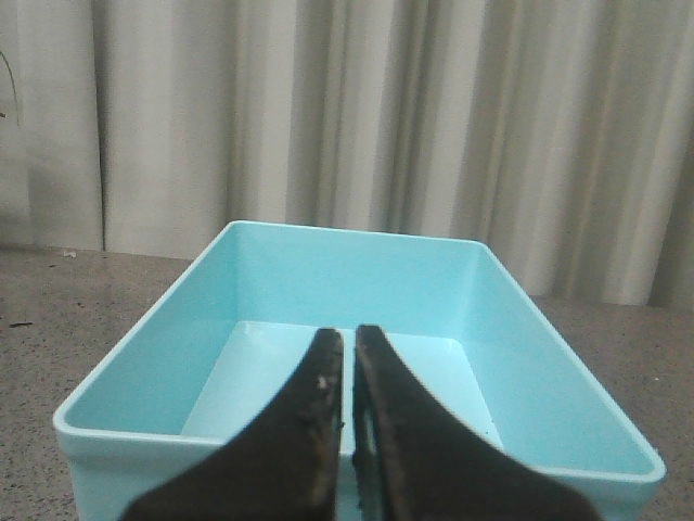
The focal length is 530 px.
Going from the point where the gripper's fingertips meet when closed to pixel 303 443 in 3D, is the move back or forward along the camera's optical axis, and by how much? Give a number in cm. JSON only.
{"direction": "back", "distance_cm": 5.0}

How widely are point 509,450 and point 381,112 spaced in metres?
0.403

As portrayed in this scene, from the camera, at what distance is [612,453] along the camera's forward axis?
0.780 feet

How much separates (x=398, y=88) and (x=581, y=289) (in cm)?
35.1

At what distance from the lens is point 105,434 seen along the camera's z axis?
0.201 meters

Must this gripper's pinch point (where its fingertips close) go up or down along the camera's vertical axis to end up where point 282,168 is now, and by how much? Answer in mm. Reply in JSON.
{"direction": "up", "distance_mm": 119}

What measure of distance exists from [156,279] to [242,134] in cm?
20.8

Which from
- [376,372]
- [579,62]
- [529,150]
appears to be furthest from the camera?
[529,150]

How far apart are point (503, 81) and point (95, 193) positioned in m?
0.521

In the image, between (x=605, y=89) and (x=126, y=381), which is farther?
(x=605, y=89)

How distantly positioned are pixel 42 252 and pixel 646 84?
2.464 ft

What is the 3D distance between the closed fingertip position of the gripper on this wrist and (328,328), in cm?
40.3

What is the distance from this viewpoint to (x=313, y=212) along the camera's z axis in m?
0.696

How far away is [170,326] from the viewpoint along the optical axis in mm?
329

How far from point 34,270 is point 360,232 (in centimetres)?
38.3

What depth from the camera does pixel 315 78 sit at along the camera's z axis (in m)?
0.644

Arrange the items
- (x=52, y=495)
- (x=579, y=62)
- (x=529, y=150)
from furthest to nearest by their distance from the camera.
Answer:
(x=529, y=150) → (x=579, y=62) → (x=52, y=495)

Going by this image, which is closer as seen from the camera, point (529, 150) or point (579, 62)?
point (579, 62)

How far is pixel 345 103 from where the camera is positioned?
659 mm

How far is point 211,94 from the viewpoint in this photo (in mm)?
638

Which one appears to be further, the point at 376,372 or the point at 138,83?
the point at 138,83

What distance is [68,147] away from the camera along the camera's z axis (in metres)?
0.646

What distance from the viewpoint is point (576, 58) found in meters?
0.609

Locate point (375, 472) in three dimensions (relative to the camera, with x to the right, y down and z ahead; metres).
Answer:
(0.004, 0.035, 0.080)

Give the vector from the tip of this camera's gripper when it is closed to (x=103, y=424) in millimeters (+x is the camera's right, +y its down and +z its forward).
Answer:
(-109, 51, 126)

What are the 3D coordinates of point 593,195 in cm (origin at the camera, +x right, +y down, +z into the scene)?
(30.9, -5.4, 67.7)

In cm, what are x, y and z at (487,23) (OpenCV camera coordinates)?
(15.6, -24.0, 60.1)
